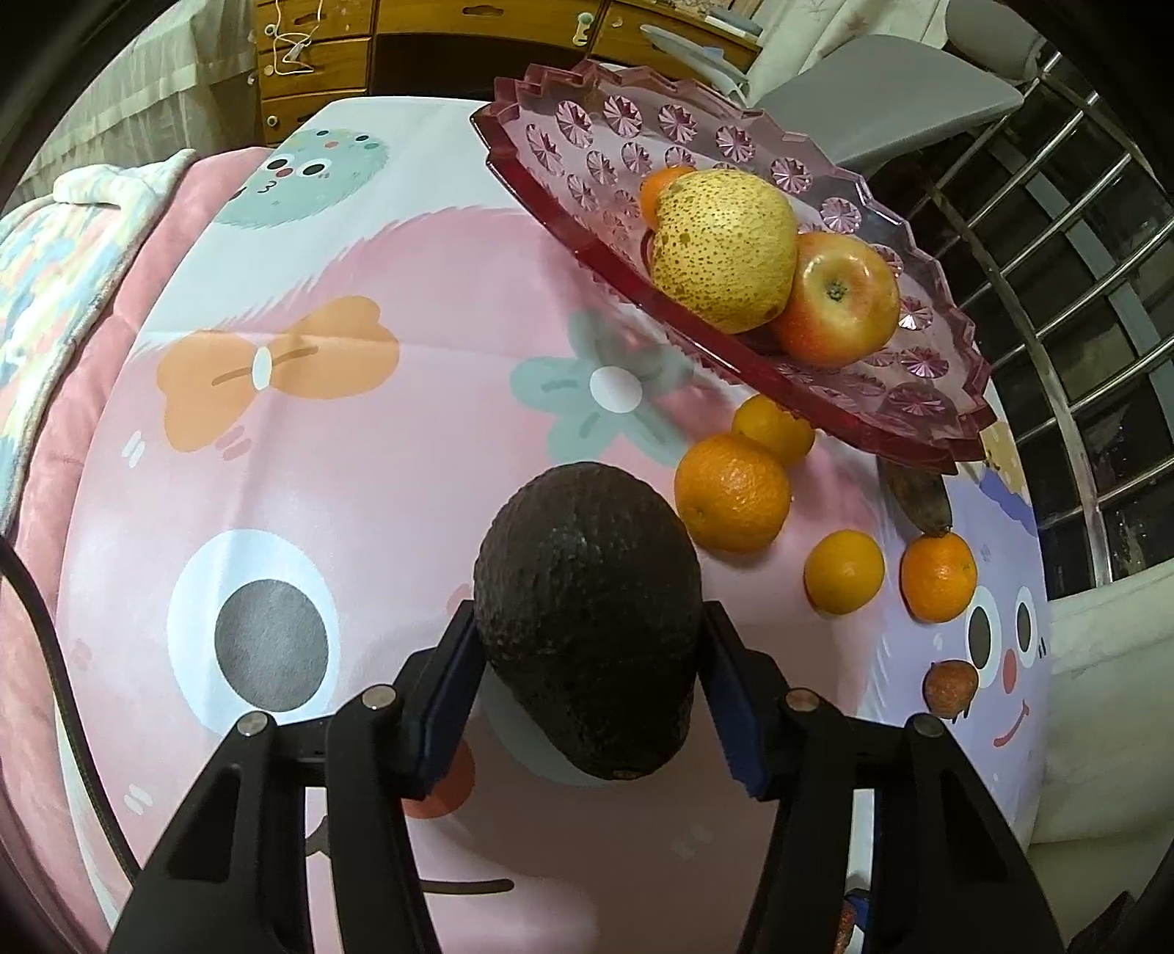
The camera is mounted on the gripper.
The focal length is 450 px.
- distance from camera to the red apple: 15.9 cm
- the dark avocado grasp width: 5.1 cm
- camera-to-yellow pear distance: 14.2 cm
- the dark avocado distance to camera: 8.7 cm
